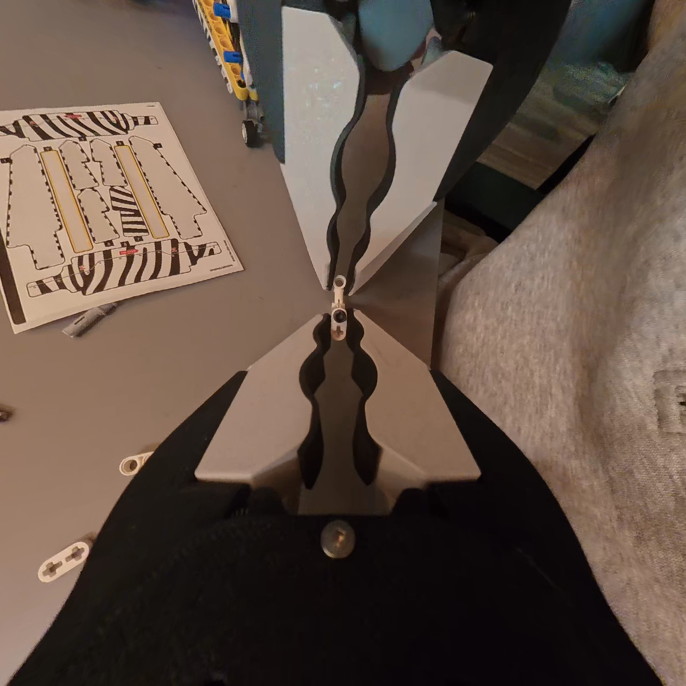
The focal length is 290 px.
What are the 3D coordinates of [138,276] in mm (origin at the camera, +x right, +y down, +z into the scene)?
(-107, -35, 151)

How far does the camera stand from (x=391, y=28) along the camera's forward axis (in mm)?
97

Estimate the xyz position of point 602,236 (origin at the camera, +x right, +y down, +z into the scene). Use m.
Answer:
(0.135, -0.055, 0.150)

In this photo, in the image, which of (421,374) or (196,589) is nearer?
(196,589)

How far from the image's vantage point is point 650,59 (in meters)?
0.154

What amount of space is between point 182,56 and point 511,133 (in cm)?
204.9

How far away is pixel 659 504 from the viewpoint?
10.4 centimetres

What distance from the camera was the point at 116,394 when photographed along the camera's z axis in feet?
0.438

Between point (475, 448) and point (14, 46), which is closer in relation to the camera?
point (475, 448)

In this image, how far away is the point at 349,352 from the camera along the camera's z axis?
0.171 meters

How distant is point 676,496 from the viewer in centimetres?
10.1

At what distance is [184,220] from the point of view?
0.172 metres

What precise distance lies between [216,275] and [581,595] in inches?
7.10

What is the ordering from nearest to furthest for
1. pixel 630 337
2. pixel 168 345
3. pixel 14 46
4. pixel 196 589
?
pixel 196 589 < pixel 630 337 < pixel 168 345 < pixel 14 46

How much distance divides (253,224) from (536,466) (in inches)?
8.13

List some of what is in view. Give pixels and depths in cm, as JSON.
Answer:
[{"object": "grey table", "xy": [156, 371], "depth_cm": 14.1}, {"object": "zebra-striped sticker sheet", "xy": [103, 211], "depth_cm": 15.9}, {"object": "small white pin", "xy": [338, 296], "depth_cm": 15.7}]

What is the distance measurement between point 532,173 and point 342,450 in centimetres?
200.9

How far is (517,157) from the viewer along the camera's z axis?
62.17 inches
